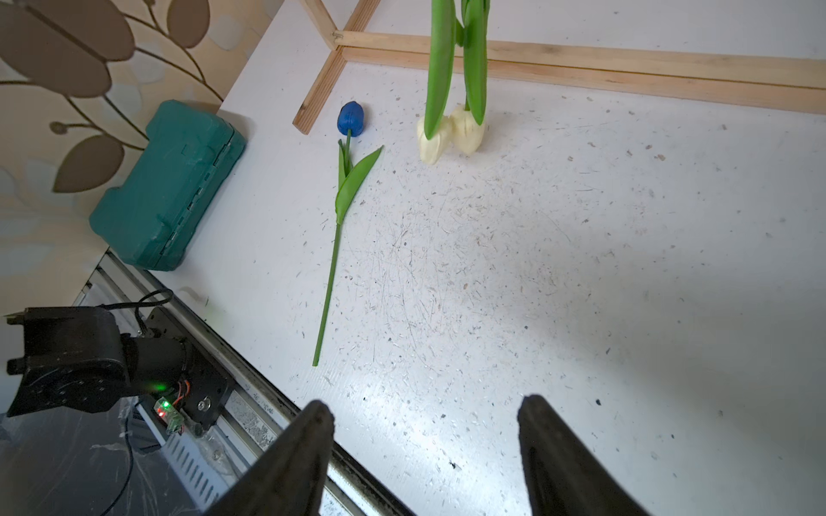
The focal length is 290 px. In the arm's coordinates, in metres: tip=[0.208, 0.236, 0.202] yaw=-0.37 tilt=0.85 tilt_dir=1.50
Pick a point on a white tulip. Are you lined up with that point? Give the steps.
White tulip: pixel (469, 133)
Where the gripper would land, going straight down: (488, 382)
Offset right in the picture: about 0.002 m
Offset up in the picture: about 0.227 m
Picture right, in the arm's axes = (cos(yaw), sin(yaw)) = (cos(-0.37), sin(-0.37)) = (0.932, -0.362)
Picture up, in the arm's axes = (-sin(yaw), cos(yaw)) = (0.362, 0.932)
Move = offset right * picture right + offset up * picture up = 0.002 * (0.932, -0.362) + 0.227 * (0.362, 0.932) = (0.084, 0.211) m
Goal = tip + move = (0.208, 0.236) + (0.084, 0.211) = (0.292, 0.447) m
Length of the move = sqrt(0.084^2 + 0.211^2) = 0.227 m
Lined up (within 0.02 m)? 0.227 >= 0.02, so no
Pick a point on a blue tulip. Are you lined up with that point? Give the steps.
Blue tulip: pixel (351, 117)
Where the gripper would land, going straight down: (488, 382)
Offset right in the picture: about -0.154 m
Offset up in the picture: about 0.307 m
Picture right, in the arm's axes = (cos(yaw), sin(yaw)) = (cos(-0.37), sin(-0.37)) = (0.932, -0.362)
Picture up, in the arm's axes = (-sin(yaw), cos(yaw)) = (0.362, 0.932)
Move = offset right * picture right + offset up * picture up = -0.154 * (0.932, -0.362) + 0.307 * (0.362, 0.932) = (-0.032, 0.342) m
Goal = tip + move = (0.208, 0.236) + (-0.032, 0.342) = (0.176, 0.578) m
Length of the move = sqrt((-0.032)^2 + 0.342^2) = 0.343 m
Lined up (within 0.02 m)? 0.343 >= 0.02, so no
